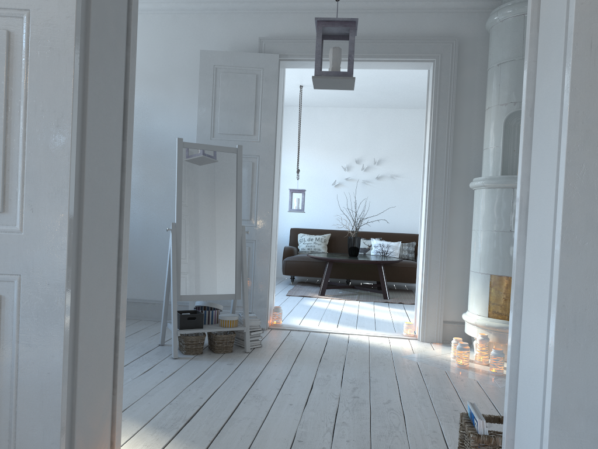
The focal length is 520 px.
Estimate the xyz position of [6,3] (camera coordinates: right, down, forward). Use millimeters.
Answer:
(-790, -622, 1397)

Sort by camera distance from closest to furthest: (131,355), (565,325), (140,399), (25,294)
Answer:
1. (565,325)
2. (25,294)
3. (140,399)
4. (131,355)

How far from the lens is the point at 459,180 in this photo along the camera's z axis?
169 inches

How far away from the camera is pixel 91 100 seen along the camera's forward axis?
151 centimetres

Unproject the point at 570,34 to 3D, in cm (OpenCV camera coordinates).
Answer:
(65, -48, 124)

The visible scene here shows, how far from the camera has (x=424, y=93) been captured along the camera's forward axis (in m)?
7.23

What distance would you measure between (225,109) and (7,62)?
302 cm

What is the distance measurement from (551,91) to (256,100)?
326 centimetres

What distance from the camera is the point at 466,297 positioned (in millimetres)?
4297

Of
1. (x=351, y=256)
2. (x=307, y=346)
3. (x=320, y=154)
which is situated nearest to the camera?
(x=307, y=346)

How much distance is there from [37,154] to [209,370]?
210 centimetres

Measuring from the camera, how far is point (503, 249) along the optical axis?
12.1 feet

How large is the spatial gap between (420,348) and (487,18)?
2727 mm

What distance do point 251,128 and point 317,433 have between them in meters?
2.76

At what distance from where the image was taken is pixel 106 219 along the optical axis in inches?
64.1

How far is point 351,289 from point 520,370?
5.90 meters

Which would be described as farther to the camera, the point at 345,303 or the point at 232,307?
the point at 345,303

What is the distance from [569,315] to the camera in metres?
1.24

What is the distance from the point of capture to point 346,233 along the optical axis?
815 cm

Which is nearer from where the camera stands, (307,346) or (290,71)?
(307,346)

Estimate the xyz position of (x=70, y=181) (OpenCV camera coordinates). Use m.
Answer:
(-0.63, -0.14, 1.42)

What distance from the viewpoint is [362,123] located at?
8.31 meters

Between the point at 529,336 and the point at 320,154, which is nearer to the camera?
the point at 529,336
